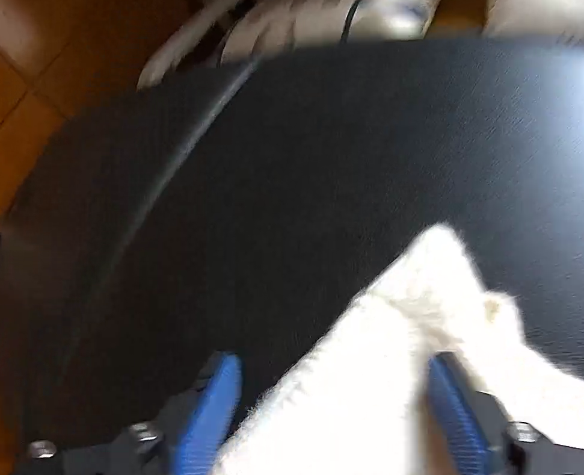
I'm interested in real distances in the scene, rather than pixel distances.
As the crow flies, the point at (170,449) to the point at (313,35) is 65 centimeters.
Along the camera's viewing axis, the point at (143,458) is 7 centimeters out.
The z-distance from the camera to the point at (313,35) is 58 centimeters.
